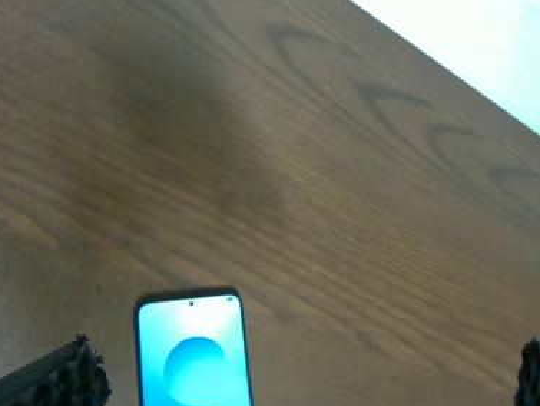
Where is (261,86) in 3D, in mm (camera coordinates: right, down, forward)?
(-7, -103, 418)

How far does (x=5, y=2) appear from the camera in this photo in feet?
1.111

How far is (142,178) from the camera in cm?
34.8

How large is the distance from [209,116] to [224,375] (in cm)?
19.9

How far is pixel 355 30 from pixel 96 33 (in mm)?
262

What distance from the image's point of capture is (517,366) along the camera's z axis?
472mm

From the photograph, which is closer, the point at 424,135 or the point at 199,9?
the point at 199,9

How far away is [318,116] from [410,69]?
155 mm

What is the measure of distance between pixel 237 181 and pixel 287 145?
62 mm

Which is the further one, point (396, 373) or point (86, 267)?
point (396, 373)

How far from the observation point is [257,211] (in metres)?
0.382

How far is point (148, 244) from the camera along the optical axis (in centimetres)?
33.6

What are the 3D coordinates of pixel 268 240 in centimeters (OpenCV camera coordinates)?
(0.0, 3.0, 38.0)

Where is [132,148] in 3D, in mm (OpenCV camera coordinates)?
(-99, -40, 351)

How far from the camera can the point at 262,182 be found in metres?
0.391

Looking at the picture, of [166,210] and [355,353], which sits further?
[355,353]

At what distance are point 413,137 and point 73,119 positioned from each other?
328mm

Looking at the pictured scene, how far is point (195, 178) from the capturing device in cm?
36.6

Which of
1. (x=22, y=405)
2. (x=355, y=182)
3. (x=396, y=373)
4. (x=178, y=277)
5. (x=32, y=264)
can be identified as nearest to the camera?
(x=22, y=405)

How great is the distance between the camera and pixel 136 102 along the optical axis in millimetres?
361

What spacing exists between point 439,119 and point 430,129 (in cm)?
2.2

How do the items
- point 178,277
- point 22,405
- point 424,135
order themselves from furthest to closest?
point 424,135, point 178,277, point 22,405

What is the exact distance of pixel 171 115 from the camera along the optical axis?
371 millimetres
